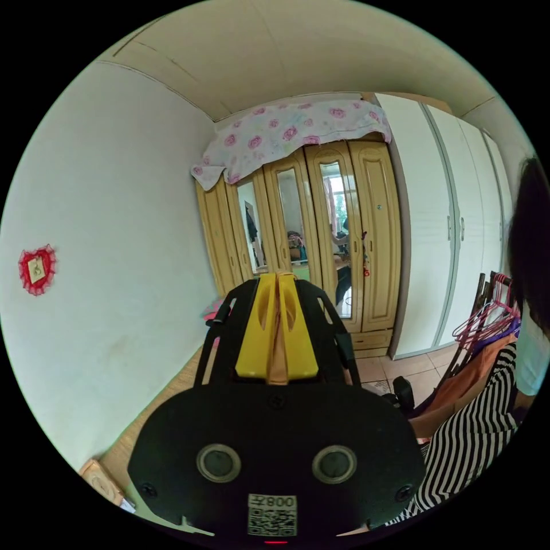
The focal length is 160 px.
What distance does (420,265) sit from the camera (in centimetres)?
110.4

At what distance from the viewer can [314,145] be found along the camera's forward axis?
1077 mm

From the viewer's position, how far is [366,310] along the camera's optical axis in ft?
4.83

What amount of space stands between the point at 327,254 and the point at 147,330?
162.8 centimetres

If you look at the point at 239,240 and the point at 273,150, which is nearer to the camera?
the point at 273,150

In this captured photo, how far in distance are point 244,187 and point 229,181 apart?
0.17 meters

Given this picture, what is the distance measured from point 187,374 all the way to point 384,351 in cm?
220.2

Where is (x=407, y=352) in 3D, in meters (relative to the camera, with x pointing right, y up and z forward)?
(1.488, -0.830, 1.387)

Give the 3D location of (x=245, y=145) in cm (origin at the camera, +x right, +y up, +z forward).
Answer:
(-29.3, 119.8, 112.8)

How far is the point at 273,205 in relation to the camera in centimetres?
134.6

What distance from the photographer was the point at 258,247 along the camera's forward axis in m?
1.55

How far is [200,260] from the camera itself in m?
1.53

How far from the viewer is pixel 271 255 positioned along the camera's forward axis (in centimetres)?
147.8

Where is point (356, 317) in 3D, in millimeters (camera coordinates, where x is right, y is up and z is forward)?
(811, -379, 1536)

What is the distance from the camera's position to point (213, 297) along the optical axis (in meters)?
1.71

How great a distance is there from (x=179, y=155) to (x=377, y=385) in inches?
118.07

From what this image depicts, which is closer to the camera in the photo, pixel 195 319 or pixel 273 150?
pixel 273 150

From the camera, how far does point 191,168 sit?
130.1 centimetres

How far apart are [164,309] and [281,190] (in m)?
1.43

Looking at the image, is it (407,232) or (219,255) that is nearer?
(407,232)

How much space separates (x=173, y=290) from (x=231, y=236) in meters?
0.72
